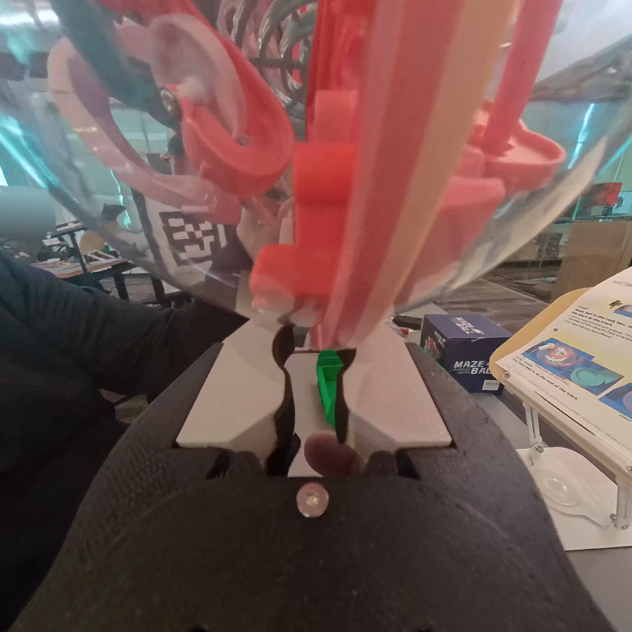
The spot at pixel [629, 239] sits 2401 mm from the camera.
Ranking the spot at pixel [478, 128] and the spot at pixel [181, 389] by depth, the farther comes out as the spot at pixel [181, 389].
The depth of the spot at pixel [384, 402] is 73 mm.
Between the spot at pixel [5, 504] and the spot at pixel [618, 432], the one more in the foreground is the spot at pixel [5, 504].
The range from the camera to the spot at pixel [227, 343] is 93 mm.
From the spot at pixel [227, 343] to the spot at pixel [384, 402] it is 55 mm.
